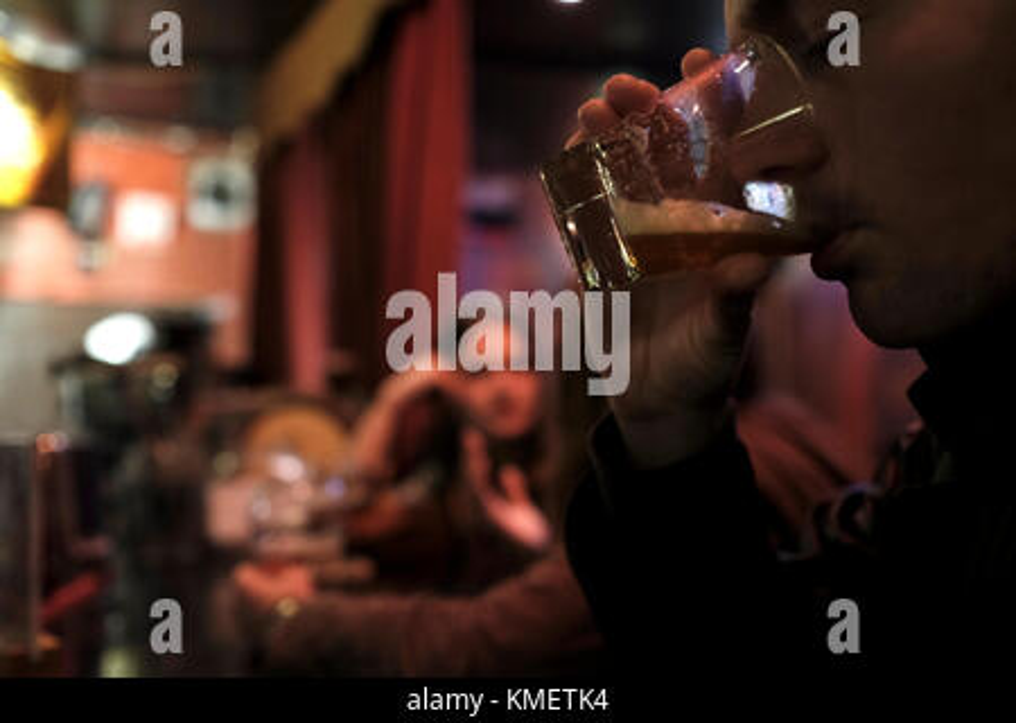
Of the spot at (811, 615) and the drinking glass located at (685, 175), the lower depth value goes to the drinking glass located at (685, 175).
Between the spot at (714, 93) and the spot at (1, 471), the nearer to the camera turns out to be the spot at (714, 93).
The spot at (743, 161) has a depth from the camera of 0.420 m.
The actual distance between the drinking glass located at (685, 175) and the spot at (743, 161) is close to 0.019 m.
